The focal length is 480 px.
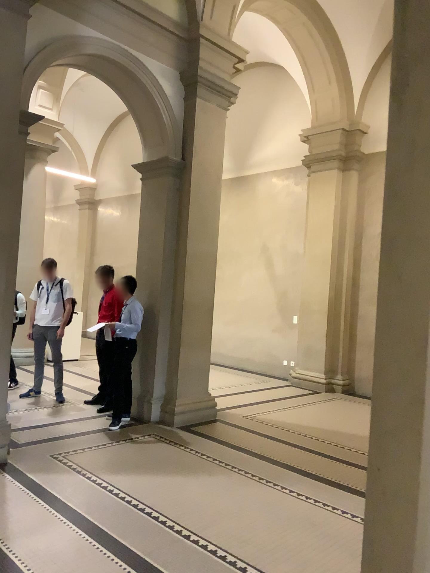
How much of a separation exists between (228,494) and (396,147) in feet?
10.7

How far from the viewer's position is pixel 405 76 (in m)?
1.23

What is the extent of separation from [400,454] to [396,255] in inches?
19.2

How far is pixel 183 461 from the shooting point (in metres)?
4.42

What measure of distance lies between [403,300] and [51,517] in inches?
117

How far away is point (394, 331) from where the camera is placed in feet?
3.92

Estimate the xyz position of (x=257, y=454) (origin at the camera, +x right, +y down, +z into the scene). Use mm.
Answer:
(428, 1718, 4727)

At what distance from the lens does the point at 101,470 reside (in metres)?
4.03

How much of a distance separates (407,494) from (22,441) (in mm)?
4255

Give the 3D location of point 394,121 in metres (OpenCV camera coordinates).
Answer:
(0.47, -0.41, 1.24)

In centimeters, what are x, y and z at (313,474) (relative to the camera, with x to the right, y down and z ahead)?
(88, 172, 425)

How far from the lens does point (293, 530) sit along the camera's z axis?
127 inches

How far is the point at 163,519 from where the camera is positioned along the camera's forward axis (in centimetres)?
327

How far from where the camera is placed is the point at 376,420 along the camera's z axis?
123cm

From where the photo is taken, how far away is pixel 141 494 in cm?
363

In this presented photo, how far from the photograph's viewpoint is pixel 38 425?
499 cm
